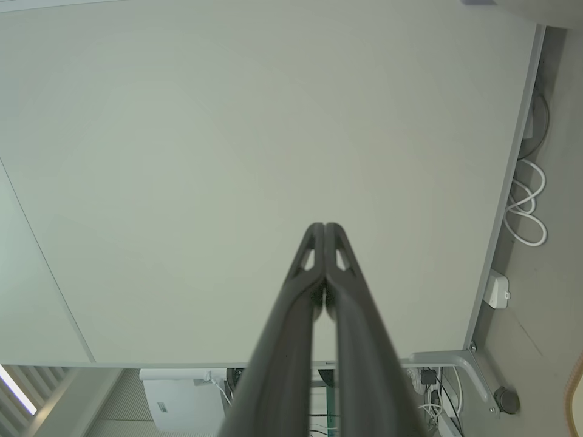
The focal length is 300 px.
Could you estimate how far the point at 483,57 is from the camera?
53.3 cm

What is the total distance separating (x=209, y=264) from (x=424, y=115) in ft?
2.046

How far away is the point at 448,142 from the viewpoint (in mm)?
609

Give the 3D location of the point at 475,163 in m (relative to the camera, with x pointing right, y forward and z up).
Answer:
(0.413, 0.621, 0.124)

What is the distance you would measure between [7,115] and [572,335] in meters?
1.261

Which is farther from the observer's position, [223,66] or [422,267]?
[422,267]

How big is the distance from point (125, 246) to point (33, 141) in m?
0.296

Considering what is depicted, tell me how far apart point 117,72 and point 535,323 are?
3.516 ft

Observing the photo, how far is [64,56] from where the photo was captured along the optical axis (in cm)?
60.3

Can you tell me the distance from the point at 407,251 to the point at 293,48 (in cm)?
53.1

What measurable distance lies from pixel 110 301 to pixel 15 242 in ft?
0.877

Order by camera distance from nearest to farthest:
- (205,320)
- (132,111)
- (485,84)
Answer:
1. (485,84)
2. (132,111)
3. (205,320)

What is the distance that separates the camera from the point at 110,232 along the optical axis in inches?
30.39

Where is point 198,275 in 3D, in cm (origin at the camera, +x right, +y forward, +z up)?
(-24.2, 81.3, -15.1)

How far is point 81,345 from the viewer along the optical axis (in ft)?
3.130

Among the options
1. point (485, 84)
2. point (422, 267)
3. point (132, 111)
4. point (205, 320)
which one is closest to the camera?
point (485, 84)

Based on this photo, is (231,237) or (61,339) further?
(61,339)

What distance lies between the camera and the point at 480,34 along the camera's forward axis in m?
0.517

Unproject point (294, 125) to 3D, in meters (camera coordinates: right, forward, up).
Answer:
(0.007, 0.625, 0.195)

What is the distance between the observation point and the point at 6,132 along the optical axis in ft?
2.223

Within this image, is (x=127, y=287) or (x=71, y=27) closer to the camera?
(x=71, y=27)

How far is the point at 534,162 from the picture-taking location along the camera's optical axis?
630 millimetres

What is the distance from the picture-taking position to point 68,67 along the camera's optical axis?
0.611m
